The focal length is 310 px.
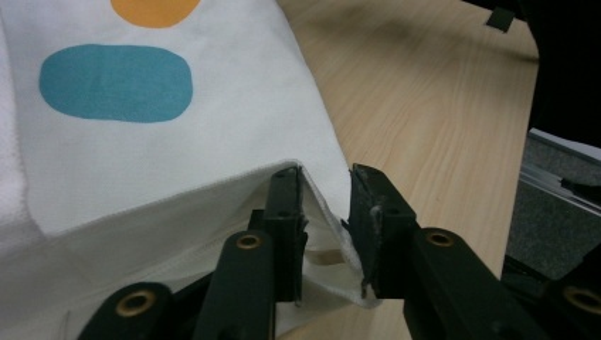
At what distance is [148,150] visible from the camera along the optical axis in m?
0.228

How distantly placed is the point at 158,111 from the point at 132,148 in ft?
0.126

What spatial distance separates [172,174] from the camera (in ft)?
0.715

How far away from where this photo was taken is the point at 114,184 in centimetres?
21.0

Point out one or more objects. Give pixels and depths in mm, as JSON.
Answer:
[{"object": "bag", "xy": [177, 155], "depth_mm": 228}]

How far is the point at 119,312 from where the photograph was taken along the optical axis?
0.190ft

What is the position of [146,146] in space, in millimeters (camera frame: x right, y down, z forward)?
(-115, -18, 230)

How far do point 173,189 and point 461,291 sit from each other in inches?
7.62

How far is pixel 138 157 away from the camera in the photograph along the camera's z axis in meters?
0.223

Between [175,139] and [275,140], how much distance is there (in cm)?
7.7

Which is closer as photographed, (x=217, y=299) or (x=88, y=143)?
(x=217, y=299)

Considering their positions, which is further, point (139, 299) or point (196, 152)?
point (196, 152)

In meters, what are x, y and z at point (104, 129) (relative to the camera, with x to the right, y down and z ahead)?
(-0.151, -0.031, 0.234)

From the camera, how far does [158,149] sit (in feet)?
0.751

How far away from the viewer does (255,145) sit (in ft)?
0.783

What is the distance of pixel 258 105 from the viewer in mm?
260
